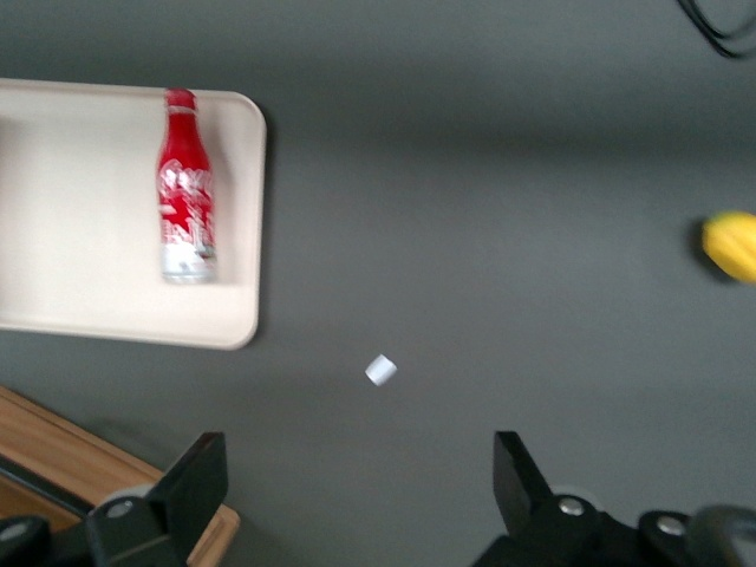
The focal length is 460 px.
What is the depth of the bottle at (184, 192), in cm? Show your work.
Physical size: about 19.2 cm
Edge pixels: (179, 88), (190, 283)
Apparent size = sqrt((190 - 179)^2 + (283 - 88)^2) = 195 px
Depth = focal length * physical size / apparent size = 460 * 19.2 / 195 = 45.3 cm
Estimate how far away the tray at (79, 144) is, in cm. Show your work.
Physical size: about 27.2 cm
Edge pixels: (121, 338), (135, 88)
Apparent size = sqrt((135 - 121)^2 + (338 - 88)^2) = 250 px
Depth = focal length * physical size / apparent size = 460 * 27.2 / 250 = 50.0 cm
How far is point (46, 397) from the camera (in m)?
0.520
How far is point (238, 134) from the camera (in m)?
0.477
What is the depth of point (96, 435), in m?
0.522
